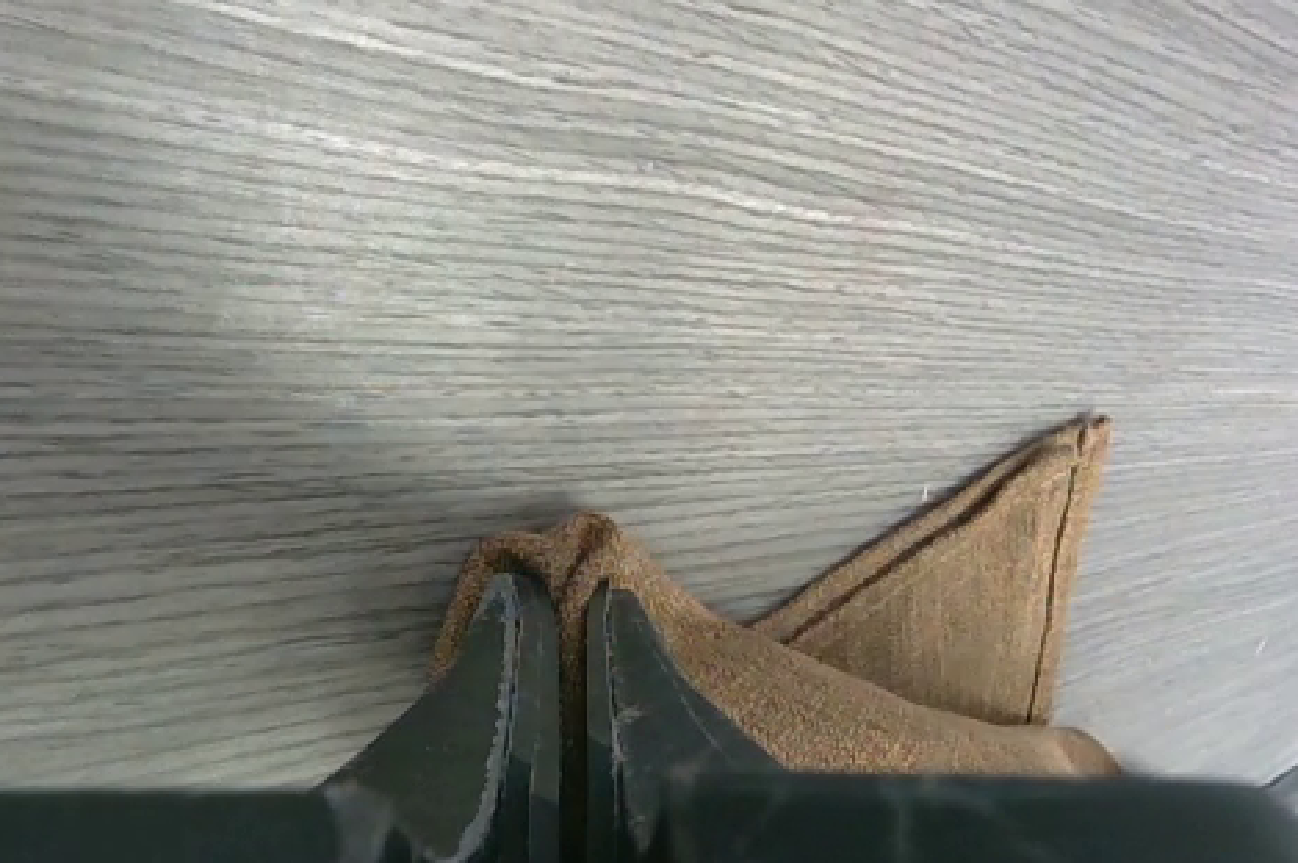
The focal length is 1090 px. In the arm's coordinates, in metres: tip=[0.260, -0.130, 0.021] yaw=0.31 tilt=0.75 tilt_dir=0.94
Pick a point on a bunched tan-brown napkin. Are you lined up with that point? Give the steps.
Bunched tan-brown napkin: at (964, 598)
Spot straight below the gripper: (520, 568)
Error right in the image ≈ 0.116 m
Error up in the image ≈ -0.051 m
Image right, in the arm's axes = (cos(yaw), sin(yaw)) = (cos(0.31), sin(0.31)) = (0.952, 0.305)
Image up, in the arm's axes = (-sin(yaw), cos(yaw)) = (-0.305, 0.952)
Move = error right × image right + error up × image up = 0.116 × (0.952, 0.305) + (-0.051) × (-0.305, 0.952) = (0.126, -0.013) m
New position = tip + move = (0.260, -0.130) + (0.126, -0.013) = (0.386, -0.143) m
Length of the move = √(0.126² + (-0.013)²) = 0.127 m
Lined up (within 0.02 m)? 0.127 ≥ 0.02, so no
